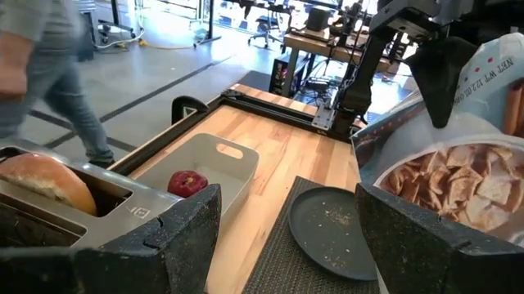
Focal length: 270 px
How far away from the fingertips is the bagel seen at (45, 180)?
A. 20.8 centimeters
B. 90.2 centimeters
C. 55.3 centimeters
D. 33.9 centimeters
A
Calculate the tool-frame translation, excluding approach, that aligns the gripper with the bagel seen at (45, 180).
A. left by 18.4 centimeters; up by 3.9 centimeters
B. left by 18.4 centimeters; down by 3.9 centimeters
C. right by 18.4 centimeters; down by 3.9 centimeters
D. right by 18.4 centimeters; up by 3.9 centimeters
B
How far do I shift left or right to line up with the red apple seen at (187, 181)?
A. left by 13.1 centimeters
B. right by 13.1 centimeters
A
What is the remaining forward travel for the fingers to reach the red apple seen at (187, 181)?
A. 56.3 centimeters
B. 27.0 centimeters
B
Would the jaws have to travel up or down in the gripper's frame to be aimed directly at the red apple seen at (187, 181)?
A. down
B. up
A
